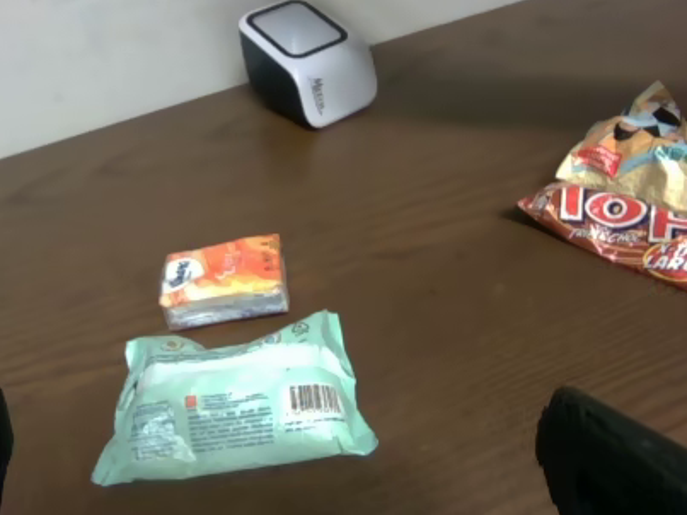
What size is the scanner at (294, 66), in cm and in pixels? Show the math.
True span ≈ 12.5 cm
Opposite edges: (247, 78), (368, 48)
Span in the image = √((368 - 247)² + (78 - 48)²) = 125 px
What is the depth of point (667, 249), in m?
0.306
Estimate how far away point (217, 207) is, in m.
0.434
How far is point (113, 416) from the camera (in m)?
0.291
